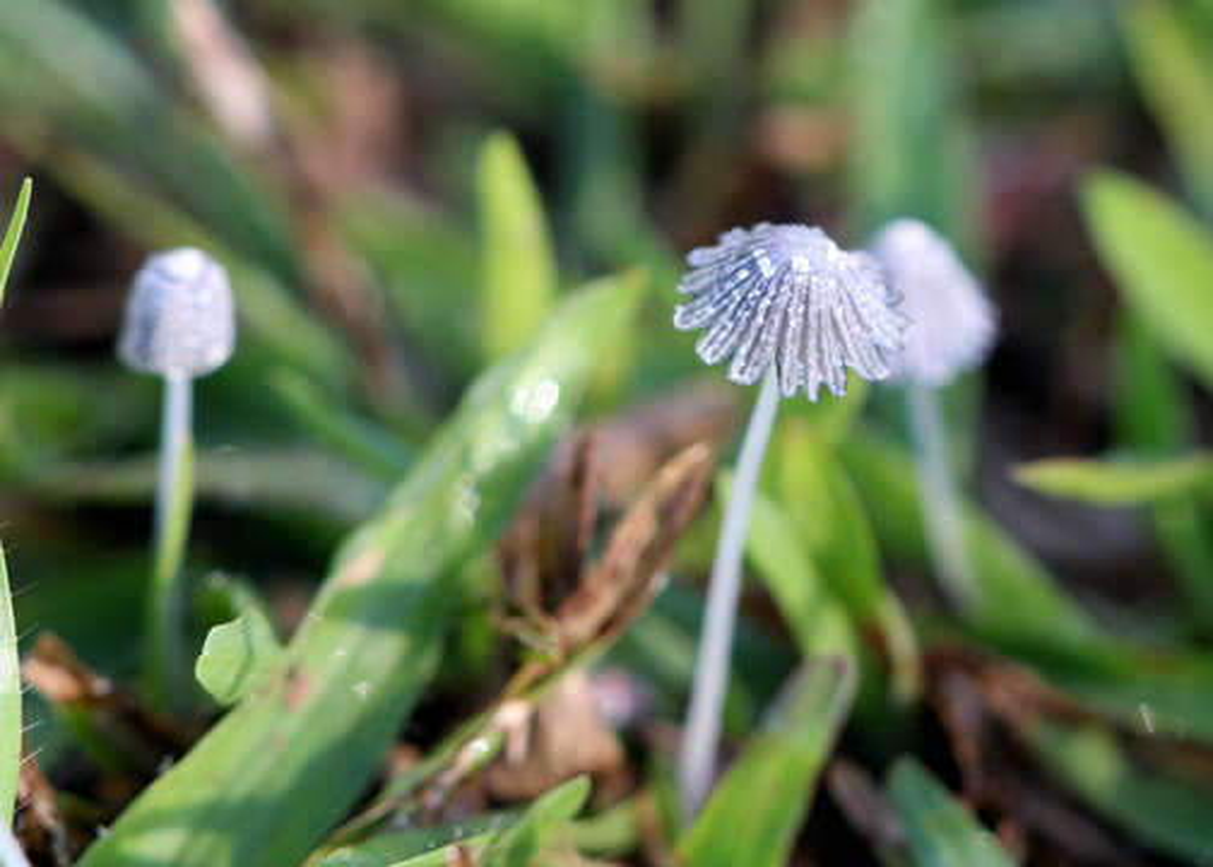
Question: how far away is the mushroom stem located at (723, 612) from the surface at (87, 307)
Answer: About 6.9 centimetres.

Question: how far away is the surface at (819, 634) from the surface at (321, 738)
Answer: About 3.0 centimetres.

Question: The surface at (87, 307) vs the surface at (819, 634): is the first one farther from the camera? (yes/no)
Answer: Yes.

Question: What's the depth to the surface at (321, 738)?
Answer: About 10.6 centimetres.

